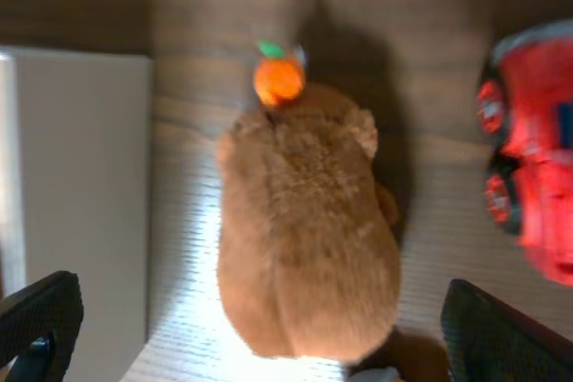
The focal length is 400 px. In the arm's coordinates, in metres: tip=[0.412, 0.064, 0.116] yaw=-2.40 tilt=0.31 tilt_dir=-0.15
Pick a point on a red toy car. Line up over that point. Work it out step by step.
Red toy car: pixel (565, 89)
Spot straight below the gripper: (282, 238)
Offset right in the picture ≈ 0.096 m
Offset up in the picture ≈ 0.052 m
Picture right, in the arm's axes = (cos(yaw), sin(yaw)) = (cos(-2.40), sin(-2.40)) = (-0.737, -0.675)
Picture up, in the arm's axes = (-sin(yaw), cos(yaw)) = (0.675, -0.737)
Move = offset right × picture right + offset up × picture up = 0.096 × (-0.737, -0.675) + 0.052 × (0.675, -0.737) = (-0.036, -0.103) m
Goal = tip + move = (0.412, 0.064) + (-0.036, -0.103) = (0.376, -0.039) m
Length of the move = √((-0.036)² + (-0.103)²) = 0.109 m
Already lined up (within 0.02 m)? 0.109 ≥ 0.02, so no
